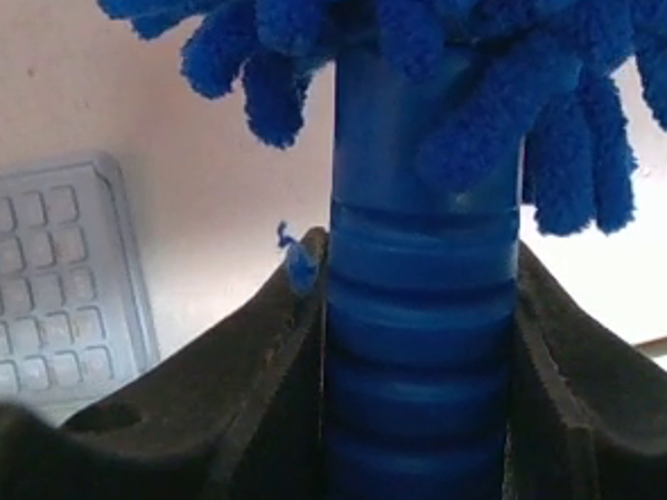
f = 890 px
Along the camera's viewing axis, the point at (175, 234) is 30.0 cm out.
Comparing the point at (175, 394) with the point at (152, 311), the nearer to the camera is the point at (175, 394).
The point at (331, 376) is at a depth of 11.9 cm.
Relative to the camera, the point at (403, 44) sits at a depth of 10.1 cm.
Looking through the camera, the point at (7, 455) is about 3.9 cm away.
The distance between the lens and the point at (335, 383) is 11.9 cm.
